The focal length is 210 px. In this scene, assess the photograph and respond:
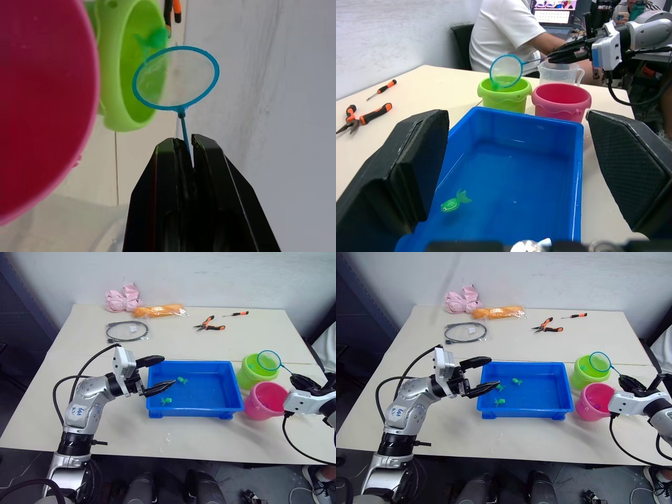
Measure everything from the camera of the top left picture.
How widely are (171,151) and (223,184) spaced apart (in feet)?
0.07

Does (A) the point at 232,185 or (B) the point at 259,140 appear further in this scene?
(B) the point at 259,140

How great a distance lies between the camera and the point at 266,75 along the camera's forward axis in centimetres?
62.1

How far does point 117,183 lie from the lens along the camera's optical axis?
351mm

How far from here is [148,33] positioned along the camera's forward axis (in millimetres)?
240

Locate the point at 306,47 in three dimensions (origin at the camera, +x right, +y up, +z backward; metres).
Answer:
(0.377, 0.211, -0.550)

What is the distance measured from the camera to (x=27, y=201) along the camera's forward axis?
3.75 inches

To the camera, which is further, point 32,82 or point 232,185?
point 32,82

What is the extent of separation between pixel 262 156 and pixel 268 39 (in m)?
0.36

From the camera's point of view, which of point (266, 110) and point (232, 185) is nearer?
point (232, 185)

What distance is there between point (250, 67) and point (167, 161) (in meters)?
0.64

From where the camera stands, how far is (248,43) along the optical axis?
24.04 inches

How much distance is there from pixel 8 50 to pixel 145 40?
0.14 metres

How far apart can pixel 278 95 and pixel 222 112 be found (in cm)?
17.5

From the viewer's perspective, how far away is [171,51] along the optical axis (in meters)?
0.19

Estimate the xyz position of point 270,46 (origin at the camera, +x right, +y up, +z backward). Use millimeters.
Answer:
(301, 231, -598)

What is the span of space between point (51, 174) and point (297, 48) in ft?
2.16

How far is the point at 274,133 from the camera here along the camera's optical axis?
0.64 metres

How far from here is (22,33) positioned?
14.7cm

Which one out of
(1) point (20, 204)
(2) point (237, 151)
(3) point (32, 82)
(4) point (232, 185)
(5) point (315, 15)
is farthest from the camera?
(2) point (237, 151)

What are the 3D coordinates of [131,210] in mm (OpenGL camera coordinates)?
(-11, -25, -60)

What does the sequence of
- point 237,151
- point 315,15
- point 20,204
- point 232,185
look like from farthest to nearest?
point 237,151
point 315,15
point 20,204
point 232,185

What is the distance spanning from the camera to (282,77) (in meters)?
0.59
